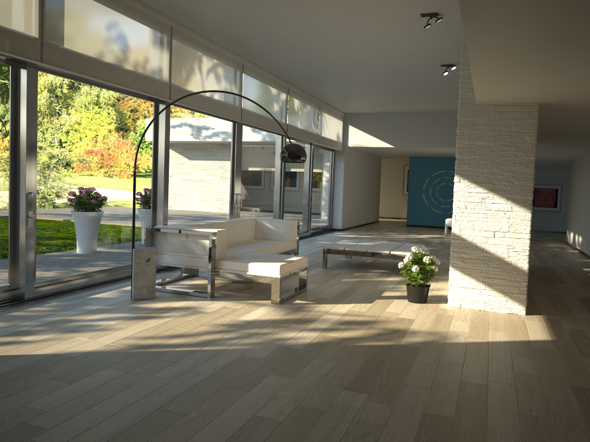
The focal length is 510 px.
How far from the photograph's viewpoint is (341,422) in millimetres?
2424

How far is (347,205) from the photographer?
1374 centimetres

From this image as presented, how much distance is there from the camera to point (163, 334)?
373 centimetres

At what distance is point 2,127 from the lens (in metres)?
4.34

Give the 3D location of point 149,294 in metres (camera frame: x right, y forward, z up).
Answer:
(-1.37, 4.80, -0.75)

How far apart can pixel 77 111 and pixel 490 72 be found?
3.77 m

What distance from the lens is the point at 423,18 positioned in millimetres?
5715

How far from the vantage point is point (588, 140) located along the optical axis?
24.7 ft

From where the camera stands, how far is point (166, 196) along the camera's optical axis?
622 centimetres

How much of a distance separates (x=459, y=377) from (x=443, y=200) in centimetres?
1319

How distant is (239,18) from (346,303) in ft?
11.5

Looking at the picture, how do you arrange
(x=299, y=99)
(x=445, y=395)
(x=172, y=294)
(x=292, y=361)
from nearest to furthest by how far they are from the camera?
1. (x=445, y=395)
2. (x=292, y=361)
3. (x=172, y=294)
4. (x=299, y=99)

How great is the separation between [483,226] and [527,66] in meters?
1.86

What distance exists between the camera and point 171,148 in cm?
635

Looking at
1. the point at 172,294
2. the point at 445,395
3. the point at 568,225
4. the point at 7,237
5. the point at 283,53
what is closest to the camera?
the point at 445,395

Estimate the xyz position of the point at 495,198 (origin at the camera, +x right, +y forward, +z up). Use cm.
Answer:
(188, 479, 15)

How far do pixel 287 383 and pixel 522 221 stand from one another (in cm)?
295

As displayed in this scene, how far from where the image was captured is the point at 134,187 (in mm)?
4745

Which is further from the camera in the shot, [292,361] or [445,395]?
[292,361]

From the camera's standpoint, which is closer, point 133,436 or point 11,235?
point 133,436

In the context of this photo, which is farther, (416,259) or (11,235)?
(416,259)

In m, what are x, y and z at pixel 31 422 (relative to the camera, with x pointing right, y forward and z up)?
(-1.19, 2.31, -0.94)

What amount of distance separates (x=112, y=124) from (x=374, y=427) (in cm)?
432
